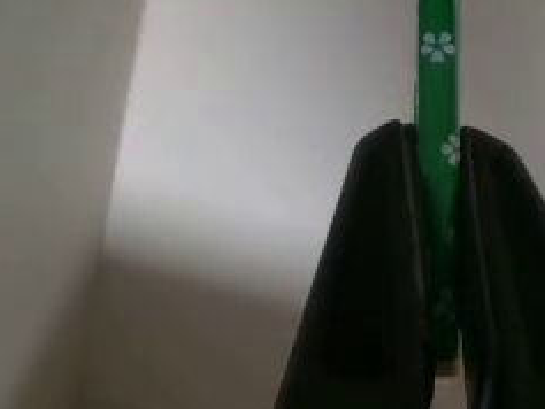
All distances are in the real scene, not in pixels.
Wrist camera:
* **distance between the spot at <339, 150> and the spot at <382, 106>:** 0.019 m
* **true distance the spot at <182, 205> to the spot at <226, 63>:** 0.050 m
* **d(the spot at <251, 230>, the spot at <256, 37>):** 0.062 m
* **the spot at <251, 230> distance to camera:** 0.245 m
* **camera proximity the spot at <256, 37> vs the spot at <203, 283>:** the spot at <256, 37>
